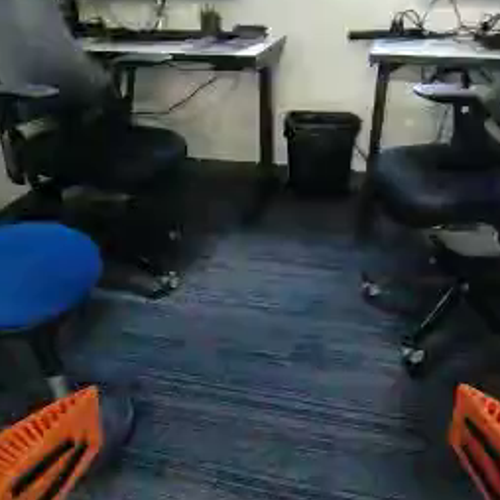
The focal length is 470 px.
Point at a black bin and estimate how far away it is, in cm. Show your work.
Position in the image: (319, 134)
Endpoints: (288, 153), (351, 153)
Size in pixels = 351 - 288 = 63 px
True size ≈ 30.9 cm
Depth = focal length · true size / size in pixels = 470 · 30.9 / 63 = 230.5 cm
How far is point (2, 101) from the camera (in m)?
1.246
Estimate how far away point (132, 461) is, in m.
1.183
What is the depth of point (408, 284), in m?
1.802
